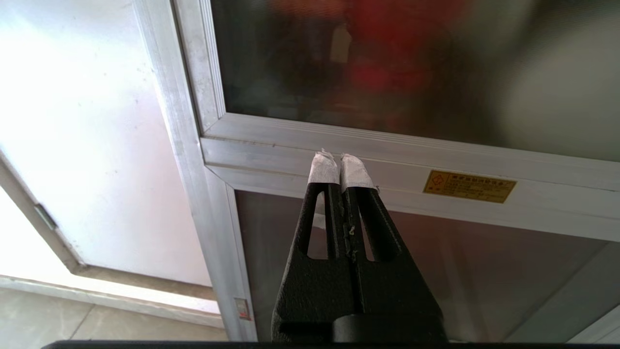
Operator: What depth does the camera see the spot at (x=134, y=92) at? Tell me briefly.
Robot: Depth: 63.5 cm.
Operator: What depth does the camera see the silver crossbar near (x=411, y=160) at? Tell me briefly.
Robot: Around 34.4 cm.
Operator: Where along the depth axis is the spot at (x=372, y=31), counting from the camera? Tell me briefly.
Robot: I'd estimate 26.8 cm.
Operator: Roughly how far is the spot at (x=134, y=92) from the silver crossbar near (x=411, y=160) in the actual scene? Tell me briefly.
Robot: 57.7 cm or so.
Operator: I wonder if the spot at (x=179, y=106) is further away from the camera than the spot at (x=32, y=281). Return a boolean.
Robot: false
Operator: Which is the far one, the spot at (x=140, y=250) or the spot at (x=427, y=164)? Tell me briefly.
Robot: the spot at (x=140, y=250)
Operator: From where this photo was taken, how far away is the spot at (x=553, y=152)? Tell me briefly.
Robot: Looks like 31.8 cm.
